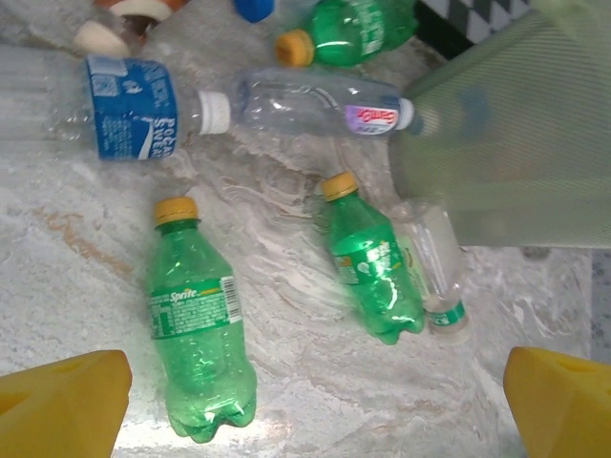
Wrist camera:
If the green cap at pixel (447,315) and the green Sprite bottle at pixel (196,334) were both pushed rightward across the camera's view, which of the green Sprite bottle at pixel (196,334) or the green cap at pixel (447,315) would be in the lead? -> the green cap
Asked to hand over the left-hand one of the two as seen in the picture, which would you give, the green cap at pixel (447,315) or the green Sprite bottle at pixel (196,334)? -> the green Sprite bottle
